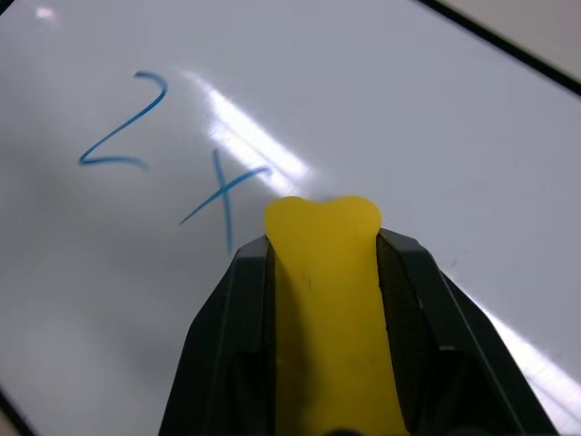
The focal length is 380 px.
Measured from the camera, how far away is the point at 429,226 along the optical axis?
4.98 inches

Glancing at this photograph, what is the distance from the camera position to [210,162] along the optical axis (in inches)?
5.51

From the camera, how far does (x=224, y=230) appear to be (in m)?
0.135

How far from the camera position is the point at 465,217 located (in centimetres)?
12.6

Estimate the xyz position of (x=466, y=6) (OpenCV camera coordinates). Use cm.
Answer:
(6.5, -7.9, 13.7)

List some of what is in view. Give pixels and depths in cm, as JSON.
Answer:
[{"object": "eraser", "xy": [324, 299], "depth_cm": 8.9}]

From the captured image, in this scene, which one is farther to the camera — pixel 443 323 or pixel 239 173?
pixel 239 173

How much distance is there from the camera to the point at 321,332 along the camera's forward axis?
0.087 m

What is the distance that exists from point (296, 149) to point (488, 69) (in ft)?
0.242

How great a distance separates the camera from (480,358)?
0.200 feet

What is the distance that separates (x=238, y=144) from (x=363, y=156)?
0.151ft

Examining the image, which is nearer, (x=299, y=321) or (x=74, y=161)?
(x=299, y=321)

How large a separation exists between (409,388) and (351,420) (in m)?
0.016

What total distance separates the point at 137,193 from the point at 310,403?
9.9 cm

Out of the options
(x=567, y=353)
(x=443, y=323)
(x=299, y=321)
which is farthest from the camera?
(x=567, y=353)

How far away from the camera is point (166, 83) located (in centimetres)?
14.6

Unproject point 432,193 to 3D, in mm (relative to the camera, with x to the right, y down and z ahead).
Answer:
(49, -8, 128)

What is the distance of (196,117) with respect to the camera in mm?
143
